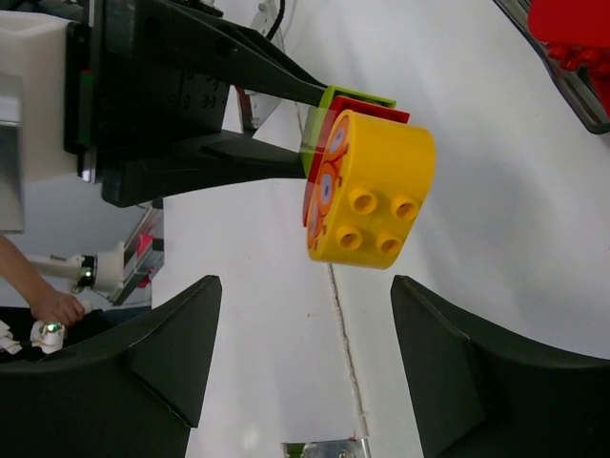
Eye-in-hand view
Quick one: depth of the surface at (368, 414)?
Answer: approx. 33.2 cm
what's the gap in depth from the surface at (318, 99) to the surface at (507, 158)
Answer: approx. 7.6 cm
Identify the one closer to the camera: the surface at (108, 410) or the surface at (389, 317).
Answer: the surface at (108, 410)
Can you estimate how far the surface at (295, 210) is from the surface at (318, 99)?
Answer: approx. 26.9 cm
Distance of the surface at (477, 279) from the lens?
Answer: approx. 26.9 cm
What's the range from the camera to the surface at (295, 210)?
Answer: approx. 45.2 cm
